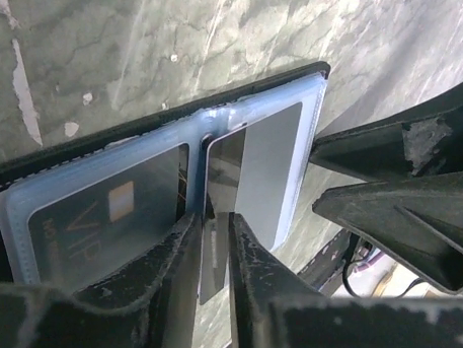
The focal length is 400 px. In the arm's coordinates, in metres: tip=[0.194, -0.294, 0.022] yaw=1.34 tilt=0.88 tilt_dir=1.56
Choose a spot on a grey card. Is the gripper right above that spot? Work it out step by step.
Grey card: at (260, 170)
Spot straight below the gripper: (216, 212)
Offset right in the picture ~ 0.027 m
Offset up in the picture ~ 0.003 m
Picture right, in the arm's axes = (cos(yaw), sin(yaw)) = (cos(1.34), sin(1.34)) = (0.229, 0.973)
Picture up, in the arm's axes = (-sin(yaw), cos(yaw)) = (-0.973, 0.229)
Move = offset right * picture right + offset up * picture up = 0.027 * (0.229, 0.973) + 0.003 * (-0.973, 0.229) = (0.003, 0.027) m
Target = tip + move = (0.194, -0.294) + (0.003, 0.027) = (0.197, -0.267) m
Distance to move = sqrt(0.003**2 + 0.027**2) = 0.027 m
Lined up (within 0.02 m)? 0.027 >= 0.02, so no
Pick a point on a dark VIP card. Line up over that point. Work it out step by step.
Dark VIP card: at (103, 227)
Spot straight below the gripper: (216, 212)
Offset right in the picture ~ -0.044 m
Offset up in the picture ~ 0.026 m, ignoring height (the point only appears below the landing spot because of the viewpoint)
Picture right, in the arm's axes = (cos(yaw), sin(yaw)) = (cos(1.34), sin(1.34)) = (0.229, 0.973)
Picture up, in the arm's axes = (-sin(yaw), cos(yaw)) = (-0.973, 0.229)
Move = offset right * picture right + offset up * picture up = -0.044 * (0.229, 0.973) + 0.026 * (-0.973, 0.229) = (-0.035, -0.037) m
Target = tip + move = (0.194, -0.294) + (-0.035, -0.037) = (0.159, -0.331) m
Distance to move = sqrt((-0.035)**2 + (-0.037)**2) = 0.051 m
Already lined up (within 0.02 m)? 0.051 >= 0.02, so no
